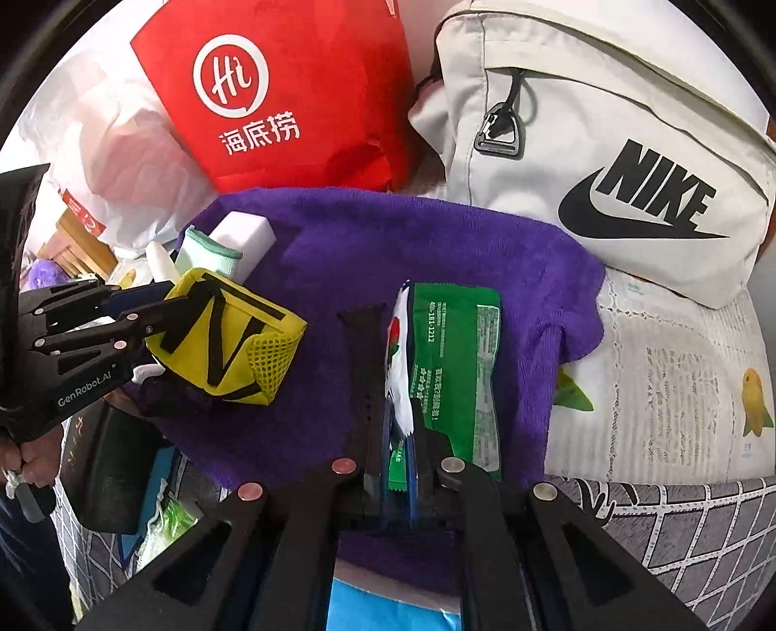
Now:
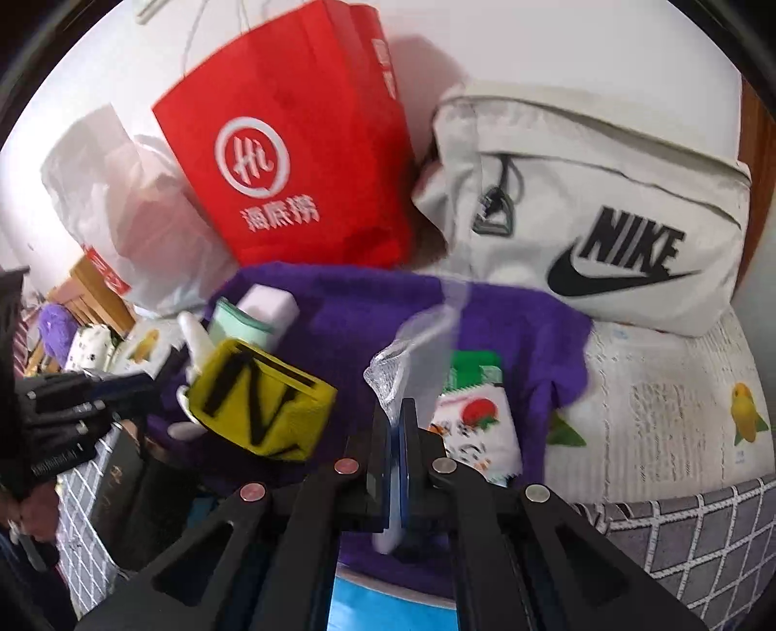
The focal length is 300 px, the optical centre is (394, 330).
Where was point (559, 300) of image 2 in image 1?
[571, 237]
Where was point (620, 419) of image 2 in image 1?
[632, 384]
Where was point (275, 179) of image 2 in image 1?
[254, 97]
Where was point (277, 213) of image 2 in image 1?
[255, 133]
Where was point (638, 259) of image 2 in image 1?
[664, 206]
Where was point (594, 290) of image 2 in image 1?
[612, 232]
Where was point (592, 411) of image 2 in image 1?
[603, 370]
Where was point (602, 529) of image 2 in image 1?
[604, 514]
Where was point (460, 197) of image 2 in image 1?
[463, 116]
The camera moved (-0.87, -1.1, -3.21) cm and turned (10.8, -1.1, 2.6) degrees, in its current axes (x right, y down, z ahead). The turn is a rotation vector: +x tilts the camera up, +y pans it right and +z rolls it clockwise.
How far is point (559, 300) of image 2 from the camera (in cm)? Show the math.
Same point in image 1: (571, 237)
Lens distortion: too large to triangulate
Depth by eye ~ 20.6 cm
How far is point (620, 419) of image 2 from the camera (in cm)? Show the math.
Same point in image 1: (632, 384)
Lens distortion: too large to triangulate
Depth by eye ~ 16.3 cm
